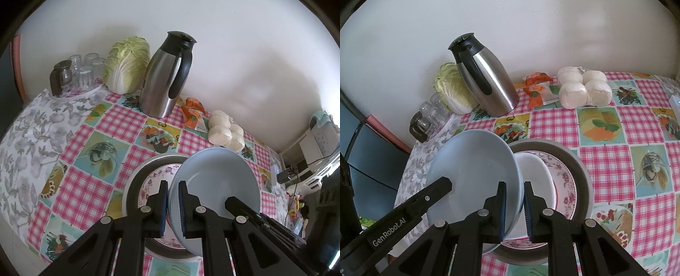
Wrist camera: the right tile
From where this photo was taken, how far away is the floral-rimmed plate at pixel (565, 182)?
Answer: ~221 mm.
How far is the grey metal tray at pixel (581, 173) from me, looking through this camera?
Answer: ~203 mm.
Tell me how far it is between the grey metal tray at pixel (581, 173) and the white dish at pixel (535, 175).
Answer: ~103 mm.
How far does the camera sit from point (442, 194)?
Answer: ~129 mm.
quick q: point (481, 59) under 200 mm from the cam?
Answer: Nope.
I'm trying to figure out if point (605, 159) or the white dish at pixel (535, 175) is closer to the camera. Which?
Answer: The white dish at pixel (535, 175).
